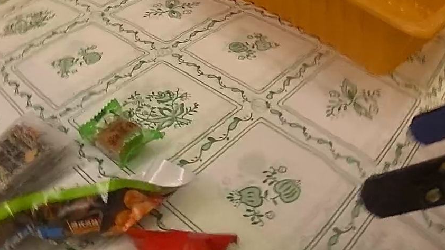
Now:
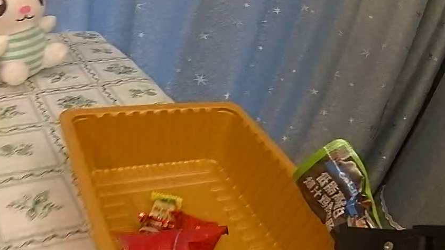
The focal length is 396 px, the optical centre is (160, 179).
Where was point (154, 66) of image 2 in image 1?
out of view
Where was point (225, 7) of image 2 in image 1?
out of view
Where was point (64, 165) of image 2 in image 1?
out of view
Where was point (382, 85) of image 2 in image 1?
out of view
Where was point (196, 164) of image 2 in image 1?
out of view
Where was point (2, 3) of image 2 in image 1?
out of view
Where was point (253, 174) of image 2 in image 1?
out of view
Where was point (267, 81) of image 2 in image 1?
out of view
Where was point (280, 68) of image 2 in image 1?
out of view
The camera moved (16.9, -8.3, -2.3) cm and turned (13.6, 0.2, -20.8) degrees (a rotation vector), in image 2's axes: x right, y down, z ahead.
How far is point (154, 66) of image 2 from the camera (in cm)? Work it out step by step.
In image 1: out of view, so can't triangulate
Estimated depth ~ 91.7 cm
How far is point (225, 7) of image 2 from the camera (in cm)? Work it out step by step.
In image 1: out of view, so can't triangulate
Estimated depth ~ 82.1 cm
